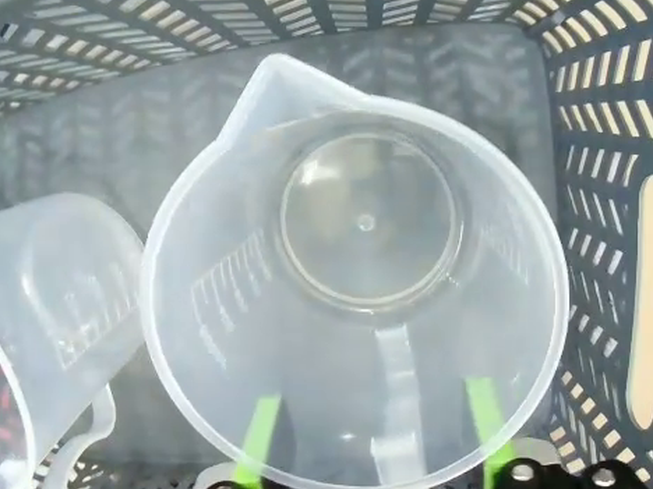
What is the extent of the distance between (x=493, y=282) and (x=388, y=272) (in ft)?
0.214

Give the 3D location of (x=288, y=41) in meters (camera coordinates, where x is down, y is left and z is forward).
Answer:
(-0.085, 0.016, 0.199)

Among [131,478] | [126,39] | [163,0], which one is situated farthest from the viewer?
[131,478]

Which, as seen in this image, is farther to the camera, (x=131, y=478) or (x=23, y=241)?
(x=131, y=478)

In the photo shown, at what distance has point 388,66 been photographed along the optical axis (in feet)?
0.652

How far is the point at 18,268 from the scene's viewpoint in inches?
5.61

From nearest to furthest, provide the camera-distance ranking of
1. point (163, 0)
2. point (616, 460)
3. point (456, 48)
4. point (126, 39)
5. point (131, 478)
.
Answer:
1. point (616, 460)
2. point (163, 0)
3. point (126, 39)
4. point (456, 48)
5. point (131, 478)

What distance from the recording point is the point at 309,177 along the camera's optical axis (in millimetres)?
202

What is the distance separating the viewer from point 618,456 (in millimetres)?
154

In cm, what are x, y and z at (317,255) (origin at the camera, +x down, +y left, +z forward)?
(0.5, 0.4, 21.0)

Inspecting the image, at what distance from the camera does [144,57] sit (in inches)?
7.12

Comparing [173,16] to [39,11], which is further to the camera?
[173,16]

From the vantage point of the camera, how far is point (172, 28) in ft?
0.488

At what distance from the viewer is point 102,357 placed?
18.4 cm

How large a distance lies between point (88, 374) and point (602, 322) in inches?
7.70

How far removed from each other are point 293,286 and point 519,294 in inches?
3.84

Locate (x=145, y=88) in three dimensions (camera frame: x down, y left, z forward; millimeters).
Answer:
(-69, 79, 207)

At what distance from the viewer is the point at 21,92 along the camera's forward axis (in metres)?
0.177

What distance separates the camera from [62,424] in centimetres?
15.2

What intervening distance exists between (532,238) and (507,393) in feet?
0.121

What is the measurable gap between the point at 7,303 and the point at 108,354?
0.067 m

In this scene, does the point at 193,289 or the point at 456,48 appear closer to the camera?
the point at 193,289

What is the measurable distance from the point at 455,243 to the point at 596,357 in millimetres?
74
